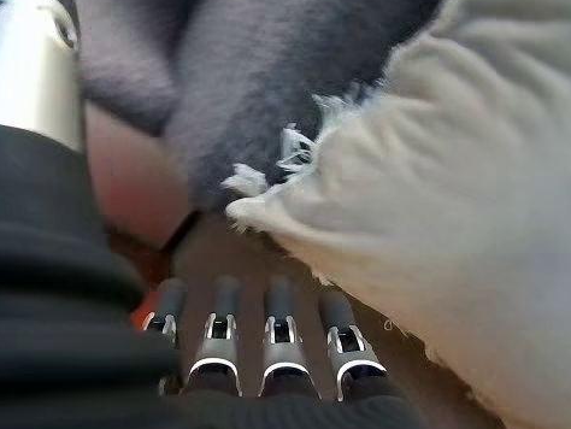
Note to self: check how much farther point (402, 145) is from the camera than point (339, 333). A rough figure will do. 0.12 meters
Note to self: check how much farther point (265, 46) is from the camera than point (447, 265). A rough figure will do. 0.07 meters
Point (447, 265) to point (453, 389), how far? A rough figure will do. 0.27 meters
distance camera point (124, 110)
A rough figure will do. 0.46 meters
